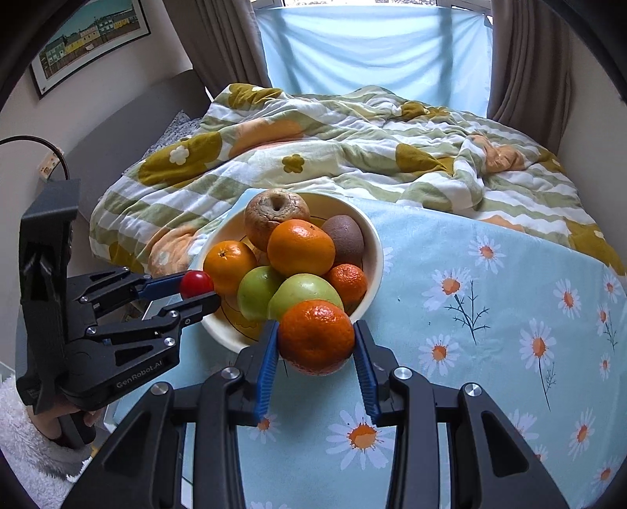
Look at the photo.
Of the pair the light blue daisy-print cloth at (489, 313) and the spot at pixel (511, 243), the one farther out is the spot at pixel (511, 243).
The mandarin at (316, 336) sits 10.3 cm from the camera.
The distance separating the mandarin at (316, 336) and the spot at pixel (511, 243) is roughly 29.3 cm.
From the lens, the kiwi at (344, 237) is about 22.6 cm away.
Measured from the camera, the bowl at (374, 243) is 22.5 cm away.
The spot at pixel (448, 331) lies at roughly 19.8 cm from the camera.
The distance from the camera to the spot at pixel (205, 183) is 66.7 cm.
In camera coordinates, the spot at pixel (289, 239) has a depth of 19.0 cm.
